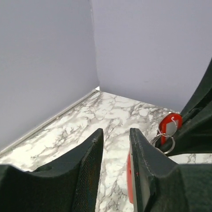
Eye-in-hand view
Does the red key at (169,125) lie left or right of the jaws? right
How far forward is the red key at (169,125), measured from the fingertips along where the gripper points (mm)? 24
